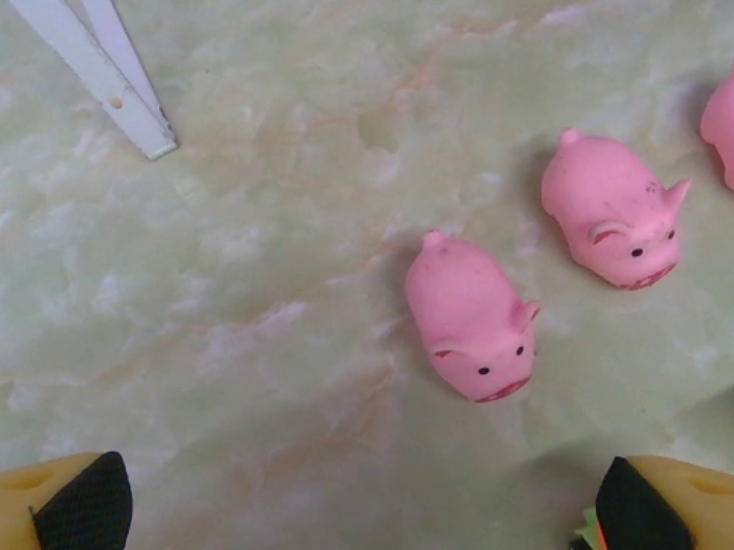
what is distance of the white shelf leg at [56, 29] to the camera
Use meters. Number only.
0.160

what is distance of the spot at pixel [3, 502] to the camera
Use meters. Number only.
0.072

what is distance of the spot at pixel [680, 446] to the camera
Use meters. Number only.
0.168

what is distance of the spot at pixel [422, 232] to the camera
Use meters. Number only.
0.199

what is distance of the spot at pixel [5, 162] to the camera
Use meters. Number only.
0.231

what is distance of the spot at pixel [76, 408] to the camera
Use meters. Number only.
0.192

